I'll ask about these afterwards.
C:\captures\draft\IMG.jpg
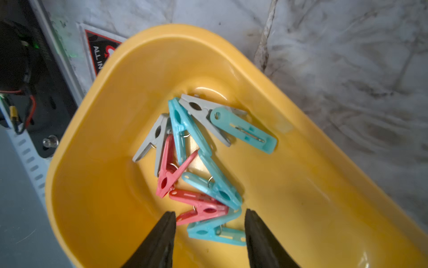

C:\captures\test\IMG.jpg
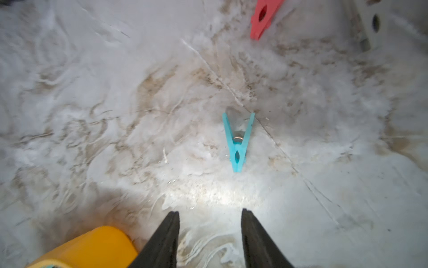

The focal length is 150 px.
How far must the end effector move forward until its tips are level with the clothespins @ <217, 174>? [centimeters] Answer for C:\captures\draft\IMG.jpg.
3.7 cm.
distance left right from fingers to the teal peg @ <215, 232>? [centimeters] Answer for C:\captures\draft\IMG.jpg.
Right by 0.3 cm.
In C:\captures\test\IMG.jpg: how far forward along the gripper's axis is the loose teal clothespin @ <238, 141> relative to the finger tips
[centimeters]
7.0 cm.
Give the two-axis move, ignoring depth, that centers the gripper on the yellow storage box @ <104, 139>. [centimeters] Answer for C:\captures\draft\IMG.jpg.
Left by 8.0 cm / up by 3.4 cm.
